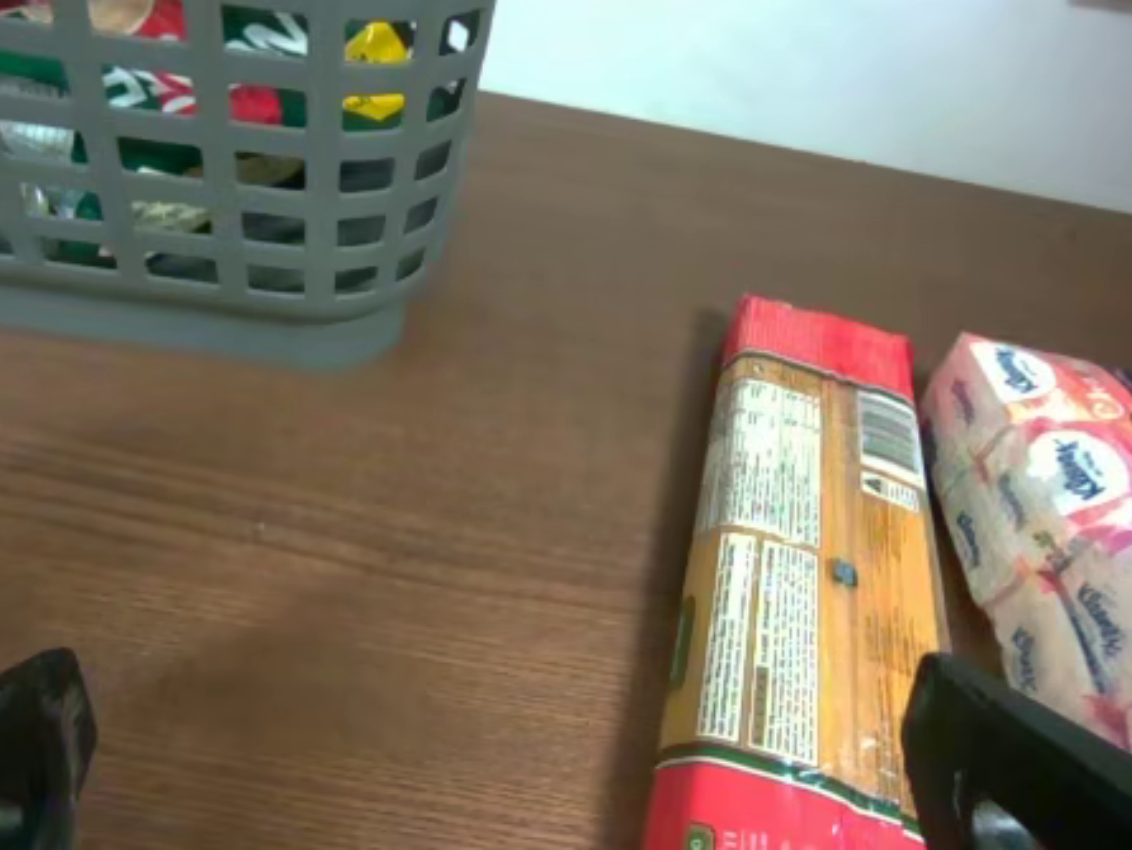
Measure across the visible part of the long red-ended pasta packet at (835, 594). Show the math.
True size ~ 8.5 cm
Edges: (685, 570), (940, 612)
Size in the image = sqrt((940 - 685)**2 + (612 - 570)**2) = 258 px
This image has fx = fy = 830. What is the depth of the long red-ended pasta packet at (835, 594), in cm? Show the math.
Depth = focal length * true size / size in the image = 830 * 8.5 / 258 = 27.3 cm
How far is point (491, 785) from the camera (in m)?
0.230
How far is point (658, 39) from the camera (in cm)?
55.4
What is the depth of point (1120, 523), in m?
0.259
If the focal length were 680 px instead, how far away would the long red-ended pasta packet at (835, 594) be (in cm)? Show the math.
Depth = focal length * true size / size in the image = 680 * 8.5 / 258 = 22.4 cm
